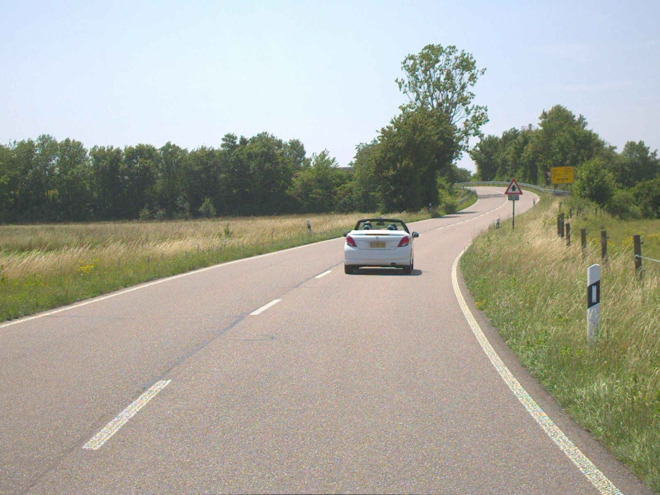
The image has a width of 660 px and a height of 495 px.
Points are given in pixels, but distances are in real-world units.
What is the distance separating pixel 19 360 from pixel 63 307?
27.4ft

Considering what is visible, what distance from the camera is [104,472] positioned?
8.38 m

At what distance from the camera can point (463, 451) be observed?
9.51m

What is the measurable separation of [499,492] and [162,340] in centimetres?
960

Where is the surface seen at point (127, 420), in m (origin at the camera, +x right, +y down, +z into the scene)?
(-1.52, 1.29, 10.56)

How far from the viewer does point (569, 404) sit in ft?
38.1

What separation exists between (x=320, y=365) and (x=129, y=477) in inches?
245

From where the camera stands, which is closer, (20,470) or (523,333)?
(20,470)

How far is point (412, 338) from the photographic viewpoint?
1747 centimetres

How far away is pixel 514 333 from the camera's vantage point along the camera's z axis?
17.6m

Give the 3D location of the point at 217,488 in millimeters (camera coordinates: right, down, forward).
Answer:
(-639, 1364, 8045)

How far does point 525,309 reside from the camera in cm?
1833

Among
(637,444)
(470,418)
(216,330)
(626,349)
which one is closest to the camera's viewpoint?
(637,444)

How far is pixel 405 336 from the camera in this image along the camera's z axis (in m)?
17.7

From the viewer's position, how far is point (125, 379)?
13.2 metres

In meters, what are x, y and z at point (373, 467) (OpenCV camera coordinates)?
(0.27, 1.35, 8.73)

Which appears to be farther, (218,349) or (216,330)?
(216,330)

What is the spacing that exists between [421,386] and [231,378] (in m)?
1.83

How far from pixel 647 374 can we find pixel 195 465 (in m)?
4.97

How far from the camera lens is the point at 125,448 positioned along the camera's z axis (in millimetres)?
9251

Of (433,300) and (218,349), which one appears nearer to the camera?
(218,349)

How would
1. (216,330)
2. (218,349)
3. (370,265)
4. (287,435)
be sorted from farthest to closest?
(370,265), (216,330), (218,349), (287,435)

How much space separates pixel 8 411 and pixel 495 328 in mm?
9303
